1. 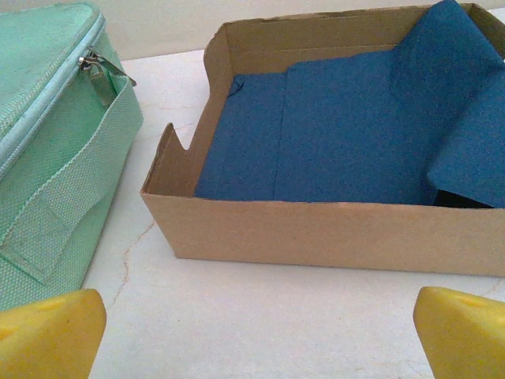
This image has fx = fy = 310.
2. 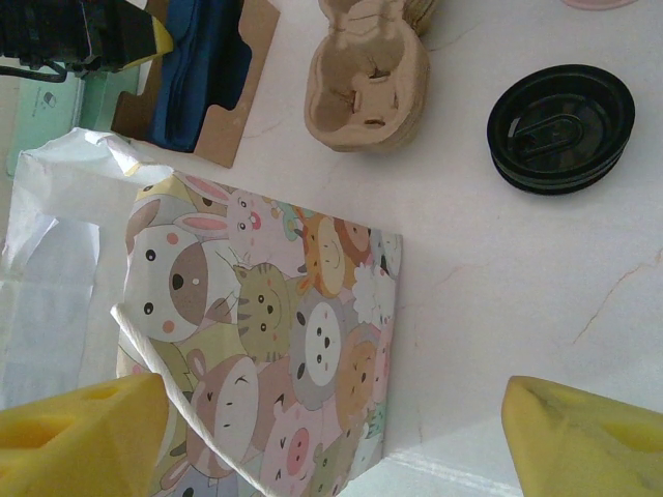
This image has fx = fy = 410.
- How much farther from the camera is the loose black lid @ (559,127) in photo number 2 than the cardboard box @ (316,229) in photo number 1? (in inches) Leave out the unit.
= 6.1
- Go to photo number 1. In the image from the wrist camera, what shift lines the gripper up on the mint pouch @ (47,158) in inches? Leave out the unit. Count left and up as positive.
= [4.1, 0.8]
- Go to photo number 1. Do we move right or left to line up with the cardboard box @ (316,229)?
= right
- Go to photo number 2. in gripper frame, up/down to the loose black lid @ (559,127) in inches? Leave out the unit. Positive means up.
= 0.8
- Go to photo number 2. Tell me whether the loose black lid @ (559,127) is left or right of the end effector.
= right
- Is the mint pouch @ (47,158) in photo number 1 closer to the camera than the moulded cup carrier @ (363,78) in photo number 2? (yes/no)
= yes
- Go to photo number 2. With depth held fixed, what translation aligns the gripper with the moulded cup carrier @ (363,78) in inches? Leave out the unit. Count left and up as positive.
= [-1.1, 1.7]
